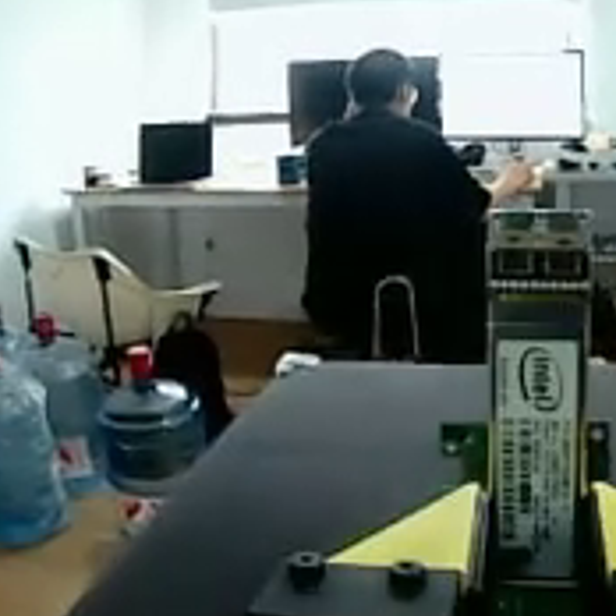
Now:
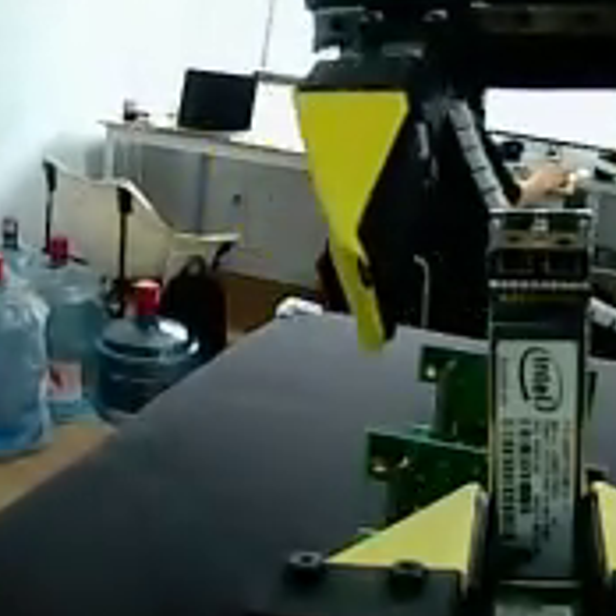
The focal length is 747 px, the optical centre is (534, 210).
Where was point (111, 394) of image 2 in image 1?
[121, 463]
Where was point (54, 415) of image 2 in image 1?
[70, 493]
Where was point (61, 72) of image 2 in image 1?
[18, 150]
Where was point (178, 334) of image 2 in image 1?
[177, 394]
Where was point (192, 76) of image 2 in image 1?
[147, 131]
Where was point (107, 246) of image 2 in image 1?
[92, 315]
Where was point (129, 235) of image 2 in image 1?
[112, 302]
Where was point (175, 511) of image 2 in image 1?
[222, 599]
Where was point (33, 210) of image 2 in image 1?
[13, 293]
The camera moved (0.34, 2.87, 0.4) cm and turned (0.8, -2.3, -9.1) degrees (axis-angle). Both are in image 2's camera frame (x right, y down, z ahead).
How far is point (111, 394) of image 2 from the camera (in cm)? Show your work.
In image 1: (121, 463)
Lens distortion: too large to triangulate
Depth ≈ 147.1 cm
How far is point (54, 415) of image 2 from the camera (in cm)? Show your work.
In image 1: (70, 493)
Lens distortion: too large to triangulate
Depth ≈ 160.5 cm
